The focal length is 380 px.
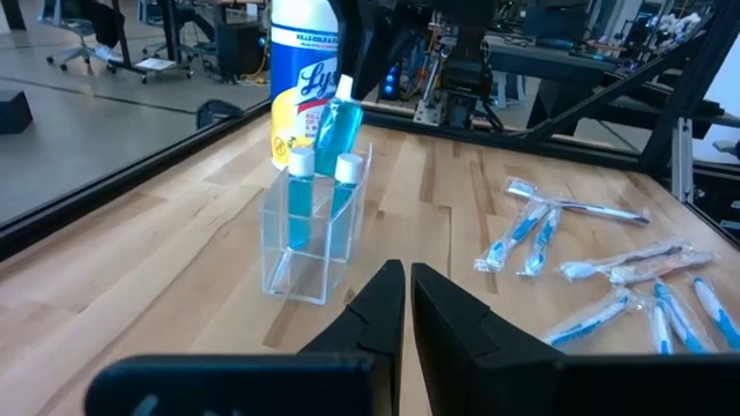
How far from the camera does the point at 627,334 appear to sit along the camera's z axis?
314 mm

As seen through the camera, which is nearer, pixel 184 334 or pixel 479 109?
pixel 184 334

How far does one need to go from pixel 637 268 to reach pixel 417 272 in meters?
0.41

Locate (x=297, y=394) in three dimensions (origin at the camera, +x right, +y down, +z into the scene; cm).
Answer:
(-0.7, 1.8, 3.6)

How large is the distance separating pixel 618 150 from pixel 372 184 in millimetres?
520

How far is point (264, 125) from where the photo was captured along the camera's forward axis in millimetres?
641

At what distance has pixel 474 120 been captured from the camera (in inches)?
29.35

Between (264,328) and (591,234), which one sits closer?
(264,328)

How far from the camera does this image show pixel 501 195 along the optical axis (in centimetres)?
53.3

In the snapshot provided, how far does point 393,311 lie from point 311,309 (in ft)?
0.79

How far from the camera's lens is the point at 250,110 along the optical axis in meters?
0.66

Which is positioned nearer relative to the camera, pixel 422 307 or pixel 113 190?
pixel 422 307

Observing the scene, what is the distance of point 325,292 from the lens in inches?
12.09

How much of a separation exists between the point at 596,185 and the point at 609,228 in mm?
152

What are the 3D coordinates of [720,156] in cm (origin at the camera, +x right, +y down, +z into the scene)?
(68.6, -10.9, 73.1)

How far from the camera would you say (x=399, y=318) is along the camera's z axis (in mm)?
75

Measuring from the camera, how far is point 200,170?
476 mm
